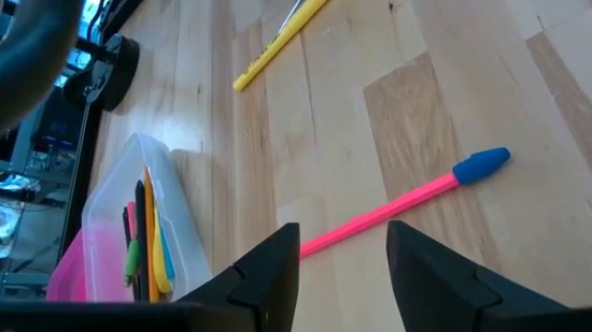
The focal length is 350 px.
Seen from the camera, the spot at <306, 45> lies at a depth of 286 mm.
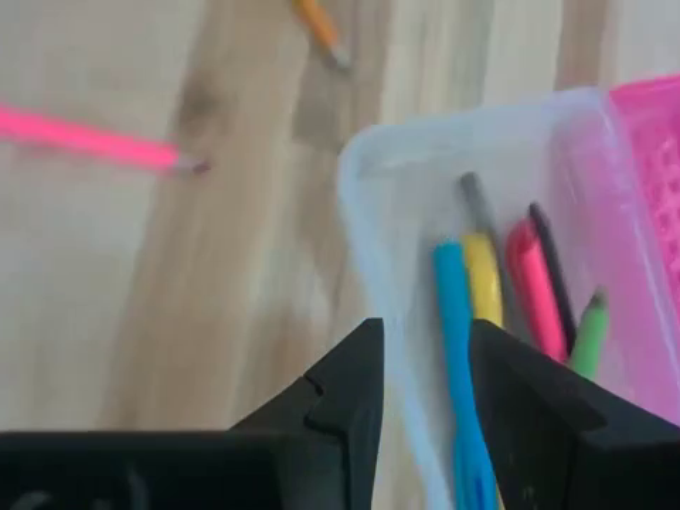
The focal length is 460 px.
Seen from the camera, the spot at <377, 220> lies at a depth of 198 mm.
